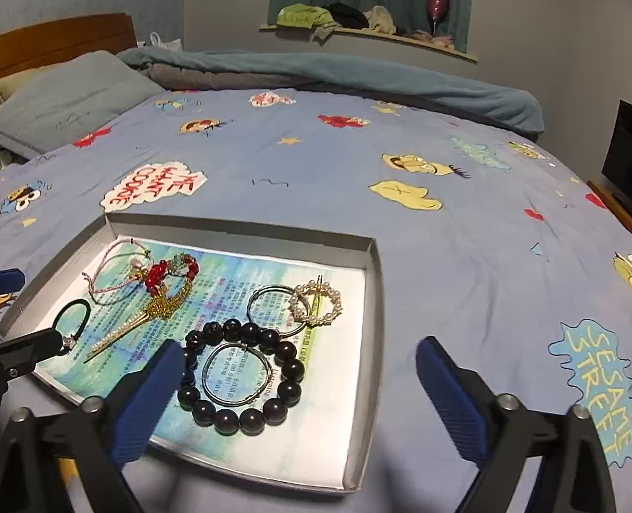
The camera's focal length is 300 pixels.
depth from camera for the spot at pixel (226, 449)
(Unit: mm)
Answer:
Approximately 137 mm.
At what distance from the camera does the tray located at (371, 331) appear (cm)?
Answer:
Approximately 19.2 cm.
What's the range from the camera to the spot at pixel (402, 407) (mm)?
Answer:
Approximately 164 mm.
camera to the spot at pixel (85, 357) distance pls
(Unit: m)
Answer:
Approximately 0.168 m.
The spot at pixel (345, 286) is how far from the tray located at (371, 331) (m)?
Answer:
Approximately 0.060 m.
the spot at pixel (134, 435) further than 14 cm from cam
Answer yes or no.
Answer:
No.
